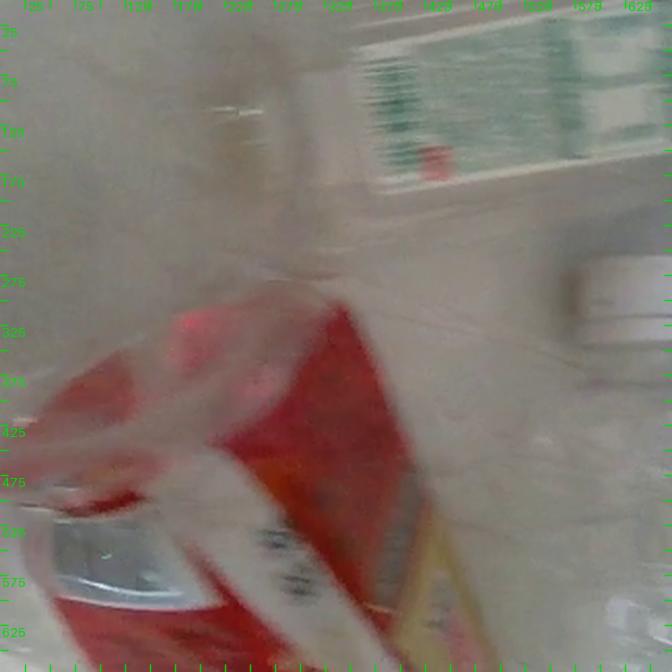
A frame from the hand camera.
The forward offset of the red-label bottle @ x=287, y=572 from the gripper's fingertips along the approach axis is 0.7 in.
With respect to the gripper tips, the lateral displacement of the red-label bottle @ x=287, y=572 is 0.3 in left.
